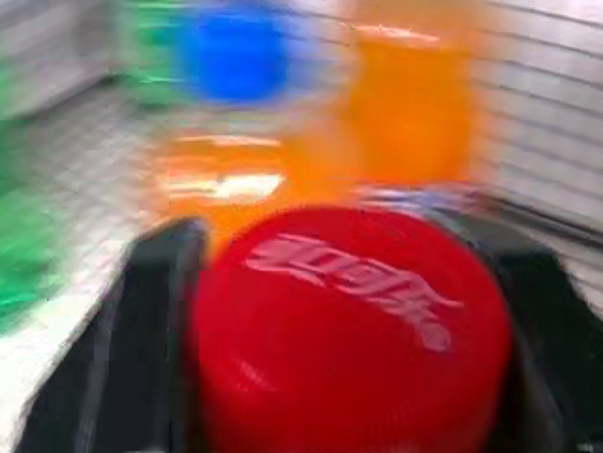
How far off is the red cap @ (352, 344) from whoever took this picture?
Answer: 0.065 m
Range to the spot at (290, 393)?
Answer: 0.062 m
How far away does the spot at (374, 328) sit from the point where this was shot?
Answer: 0.067 m
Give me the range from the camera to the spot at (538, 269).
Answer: 0.077 m
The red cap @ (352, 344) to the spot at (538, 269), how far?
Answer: 0.023 m
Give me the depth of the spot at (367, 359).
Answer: 0.064 m
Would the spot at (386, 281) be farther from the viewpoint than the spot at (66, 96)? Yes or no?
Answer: no
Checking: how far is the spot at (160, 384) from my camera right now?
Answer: 0.063 m
